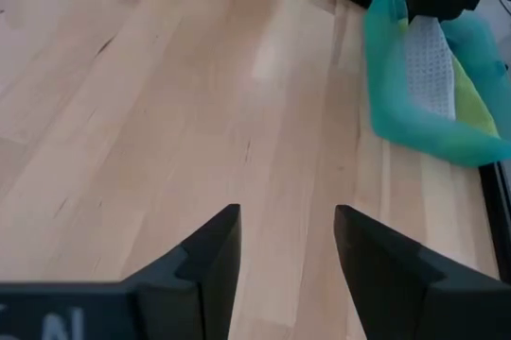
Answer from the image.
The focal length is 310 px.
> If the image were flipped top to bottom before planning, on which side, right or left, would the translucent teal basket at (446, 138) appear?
right
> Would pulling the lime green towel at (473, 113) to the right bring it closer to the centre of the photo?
no
